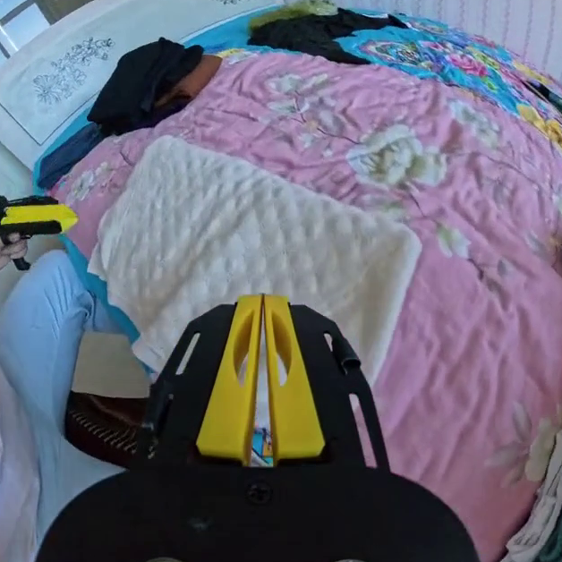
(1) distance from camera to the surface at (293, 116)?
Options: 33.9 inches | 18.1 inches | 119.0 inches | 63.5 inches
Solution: 18.1 inches
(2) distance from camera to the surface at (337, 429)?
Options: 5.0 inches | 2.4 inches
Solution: 2.4 inches
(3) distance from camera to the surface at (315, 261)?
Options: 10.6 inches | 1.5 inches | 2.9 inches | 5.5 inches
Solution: 10.6 inches
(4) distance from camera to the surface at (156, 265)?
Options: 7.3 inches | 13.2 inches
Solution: 13.2 inches
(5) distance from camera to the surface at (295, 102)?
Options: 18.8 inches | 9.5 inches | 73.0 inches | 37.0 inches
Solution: 18.8 inches
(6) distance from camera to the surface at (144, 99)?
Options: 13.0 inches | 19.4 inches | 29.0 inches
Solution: 19.4 inches
